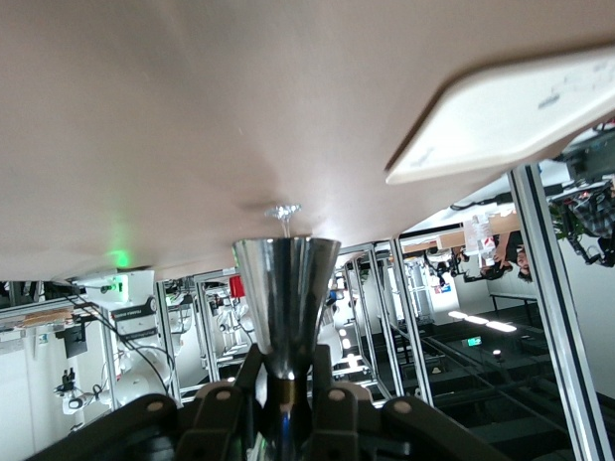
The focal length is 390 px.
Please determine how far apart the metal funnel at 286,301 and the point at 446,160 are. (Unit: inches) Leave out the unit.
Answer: 19.5
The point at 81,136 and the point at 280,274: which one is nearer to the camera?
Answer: point at 280,274
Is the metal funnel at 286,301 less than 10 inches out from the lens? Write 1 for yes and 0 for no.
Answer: 1
